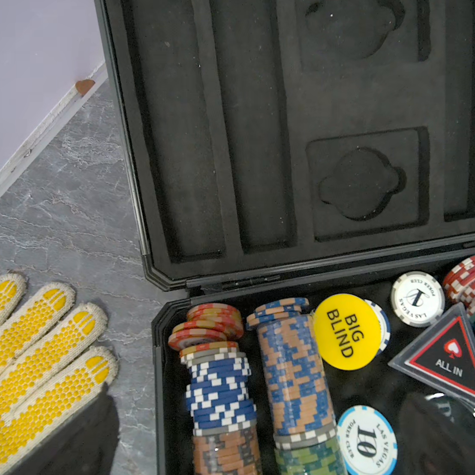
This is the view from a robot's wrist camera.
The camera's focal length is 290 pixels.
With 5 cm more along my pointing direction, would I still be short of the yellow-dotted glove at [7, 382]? yes
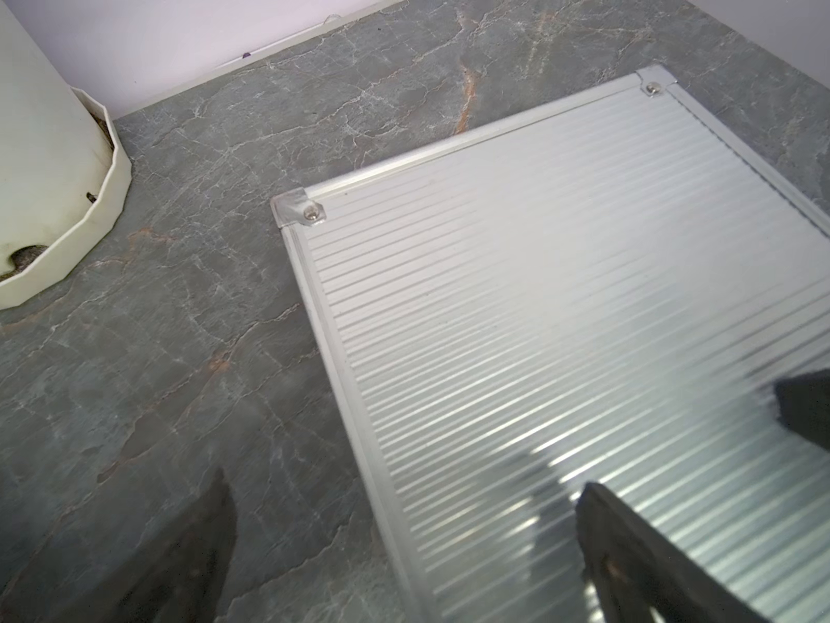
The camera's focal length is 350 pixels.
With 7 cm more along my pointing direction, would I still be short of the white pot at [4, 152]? yes
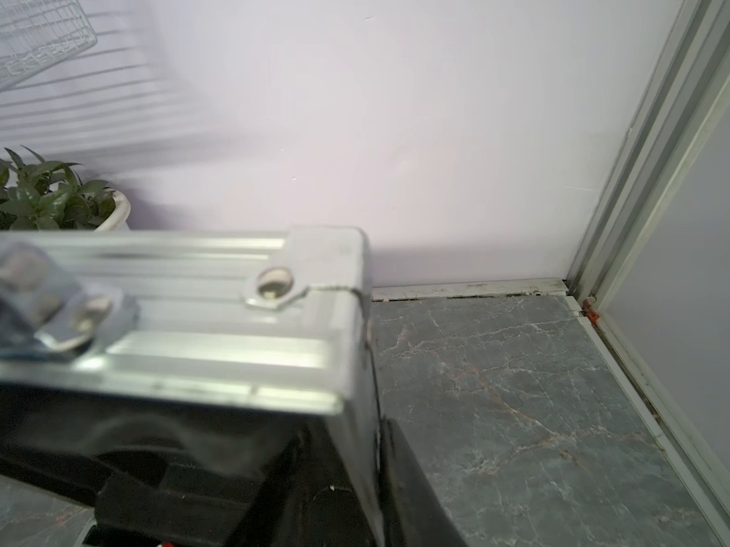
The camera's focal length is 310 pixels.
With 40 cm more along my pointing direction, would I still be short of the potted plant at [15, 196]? no
